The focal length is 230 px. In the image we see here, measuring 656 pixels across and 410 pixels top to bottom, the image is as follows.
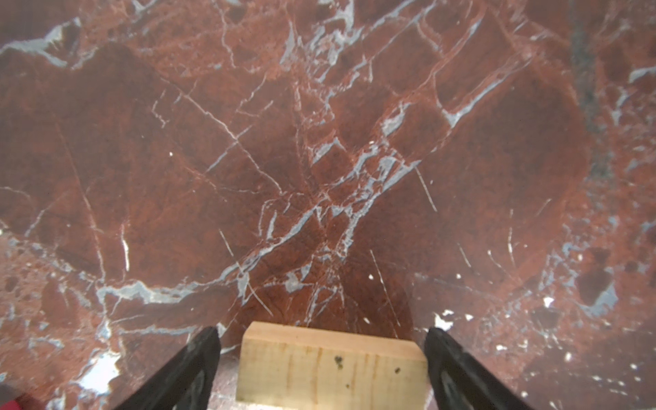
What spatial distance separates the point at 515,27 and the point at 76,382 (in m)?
0.259

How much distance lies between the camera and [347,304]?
0.107 metres

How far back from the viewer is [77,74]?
0.364 ft

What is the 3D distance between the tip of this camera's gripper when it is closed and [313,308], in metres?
0.015

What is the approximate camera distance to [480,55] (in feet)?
0.362

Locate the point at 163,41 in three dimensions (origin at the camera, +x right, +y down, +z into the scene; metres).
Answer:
(-0.075, -0.075, 0.111)

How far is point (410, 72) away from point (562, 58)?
0.238 ft

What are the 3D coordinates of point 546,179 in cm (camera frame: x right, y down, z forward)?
(10.6, -1.2, 10.8)

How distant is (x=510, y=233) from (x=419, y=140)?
0.059 metres

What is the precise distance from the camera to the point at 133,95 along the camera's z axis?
11.1 cm

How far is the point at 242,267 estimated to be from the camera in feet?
0.354

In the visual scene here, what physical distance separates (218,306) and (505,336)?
5.24 inches

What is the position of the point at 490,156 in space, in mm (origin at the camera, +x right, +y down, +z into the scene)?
(80, -22, 109)

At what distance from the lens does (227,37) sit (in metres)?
0.111

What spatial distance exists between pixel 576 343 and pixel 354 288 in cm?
10.5

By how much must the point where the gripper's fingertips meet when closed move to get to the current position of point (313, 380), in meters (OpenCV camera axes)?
(-0.002, 0.016, 0.000)

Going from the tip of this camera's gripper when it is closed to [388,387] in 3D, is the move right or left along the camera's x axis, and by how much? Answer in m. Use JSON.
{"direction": "right", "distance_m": 0.029}

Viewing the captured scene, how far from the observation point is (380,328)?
4.22 inches

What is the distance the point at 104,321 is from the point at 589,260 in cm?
22.7

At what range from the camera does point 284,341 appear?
0.095m

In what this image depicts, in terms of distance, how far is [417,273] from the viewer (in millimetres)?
107

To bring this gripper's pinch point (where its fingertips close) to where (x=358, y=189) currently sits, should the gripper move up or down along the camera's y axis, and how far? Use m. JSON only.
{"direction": "up", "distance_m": 0.058}
